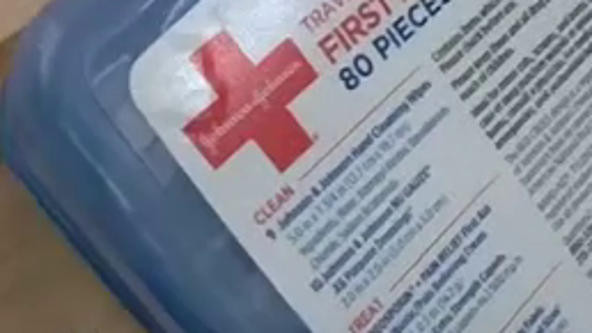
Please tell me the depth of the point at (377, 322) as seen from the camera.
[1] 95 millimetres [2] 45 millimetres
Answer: [1] 95 millimetres
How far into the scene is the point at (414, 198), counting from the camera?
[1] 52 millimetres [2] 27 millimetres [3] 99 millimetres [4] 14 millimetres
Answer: [3] 99 millimetres
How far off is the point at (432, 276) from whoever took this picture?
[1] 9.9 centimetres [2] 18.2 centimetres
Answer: [1] 9.9 centimetres
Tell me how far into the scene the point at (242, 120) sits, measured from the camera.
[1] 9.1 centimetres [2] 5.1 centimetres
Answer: [1] 9.1 centimetres
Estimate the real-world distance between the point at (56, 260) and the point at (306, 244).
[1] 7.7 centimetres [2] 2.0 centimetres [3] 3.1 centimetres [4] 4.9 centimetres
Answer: [4] 4.9 centimetres
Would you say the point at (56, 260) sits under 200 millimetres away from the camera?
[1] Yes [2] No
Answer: [1] Yes
